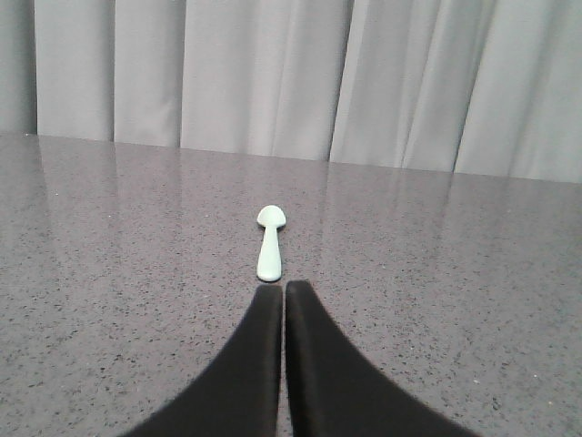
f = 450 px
<question>What's the approach-axis offset to the spoon @ (271, 218) from the fingertips? I need it in cm. No need to be exact. Tell me briefly.</question>
<answer>36 centimetres ahead.</answer>
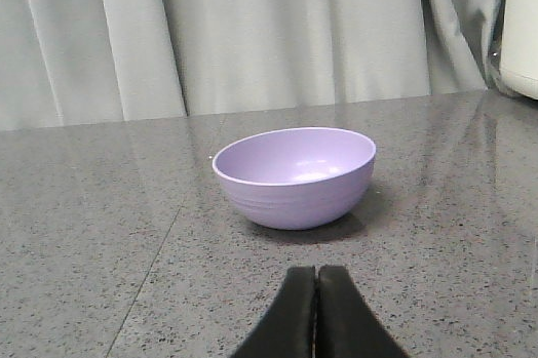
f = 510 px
<question>What's the approach-axis offset to the bowl @ (314, 187) from the fingertips? I need it in cm. No need to be exact. Tell me briefly.</question>
<answer>23 centimetres ahead.</answer>
